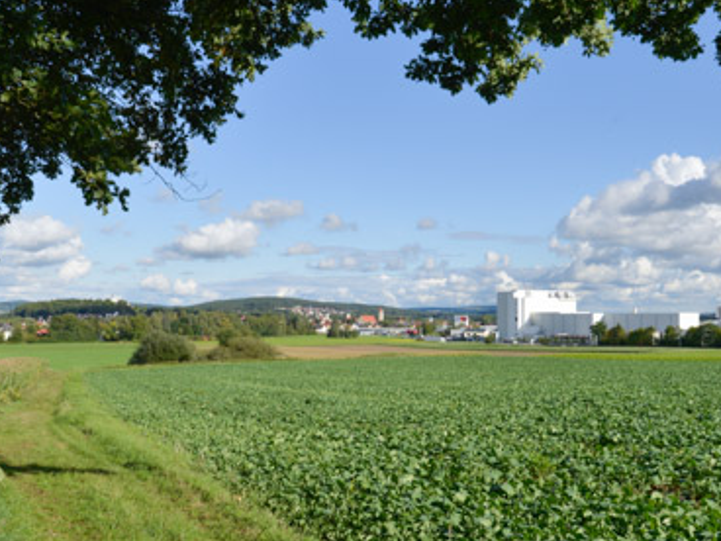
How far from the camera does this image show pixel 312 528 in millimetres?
8693

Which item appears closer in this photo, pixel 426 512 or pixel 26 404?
pixel 426 512

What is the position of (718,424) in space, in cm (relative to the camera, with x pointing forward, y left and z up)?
(1572, -987, -427)

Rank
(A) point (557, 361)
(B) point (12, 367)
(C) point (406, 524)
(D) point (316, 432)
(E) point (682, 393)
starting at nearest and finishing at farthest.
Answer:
1. (C) point (406, 524)
2. (D) point (316, 432)
3. (E) point (682, 393)
4. (B) point (12, 367)
5. (A) point (557, 361)

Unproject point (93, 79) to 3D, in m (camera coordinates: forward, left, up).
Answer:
(8.44, 3.42, 2.43)

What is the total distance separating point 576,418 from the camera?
57.5 ft

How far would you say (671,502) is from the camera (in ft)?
26.5

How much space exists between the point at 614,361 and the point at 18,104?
6262 cm

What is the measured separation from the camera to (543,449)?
1287 cm

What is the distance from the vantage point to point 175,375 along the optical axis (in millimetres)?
46604

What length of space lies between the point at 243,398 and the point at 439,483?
17.9 m

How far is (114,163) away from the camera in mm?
9811

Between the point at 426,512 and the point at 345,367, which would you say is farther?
the point at 345,367

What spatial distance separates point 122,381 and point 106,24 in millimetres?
37226

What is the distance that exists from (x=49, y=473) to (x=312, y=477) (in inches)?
229

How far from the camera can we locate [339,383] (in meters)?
36.2

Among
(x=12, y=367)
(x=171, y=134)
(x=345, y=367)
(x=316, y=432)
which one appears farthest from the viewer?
(x=345, y=367)

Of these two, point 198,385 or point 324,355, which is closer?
point 198,385

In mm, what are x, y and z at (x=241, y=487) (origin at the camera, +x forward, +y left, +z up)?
(11111, 2123, -4013)

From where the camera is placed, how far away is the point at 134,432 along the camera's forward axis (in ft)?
60.6

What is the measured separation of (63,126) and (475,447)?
962 centimetres

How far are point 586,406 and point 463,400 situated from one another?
17.5ft

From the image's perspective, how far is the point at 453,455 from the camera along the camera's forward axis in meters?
12.4
